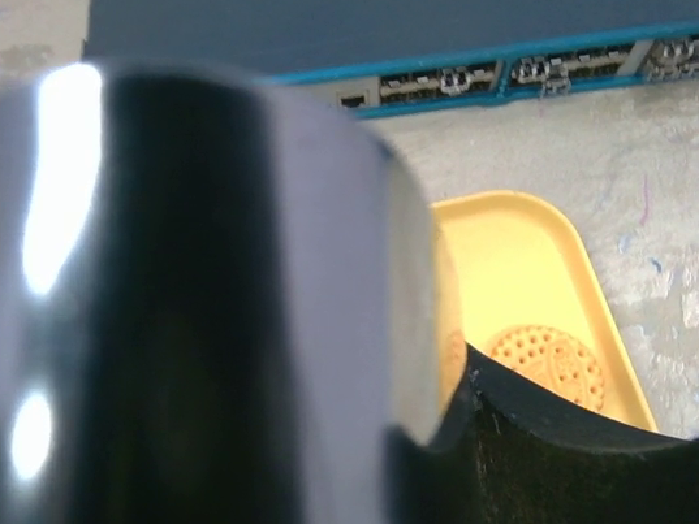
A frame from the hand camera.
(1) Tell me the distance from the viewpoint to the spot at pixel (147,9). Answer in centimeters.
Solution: 29
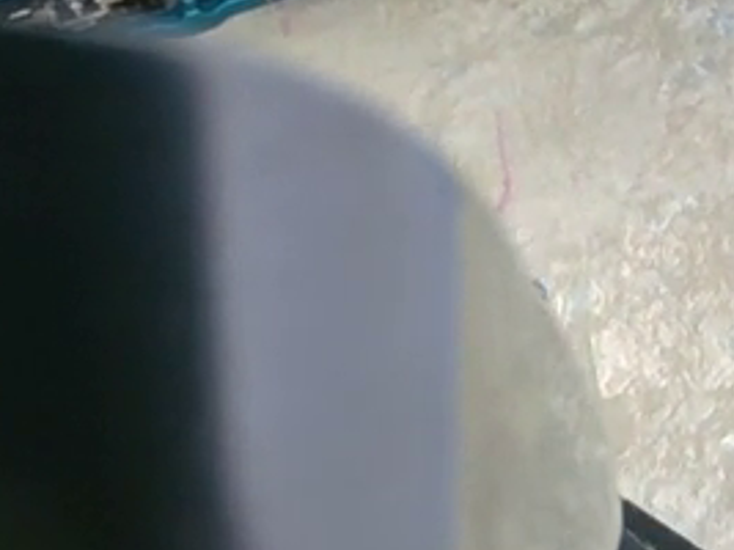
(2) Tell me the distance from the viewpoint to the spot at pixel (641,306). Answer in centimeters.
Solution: 28
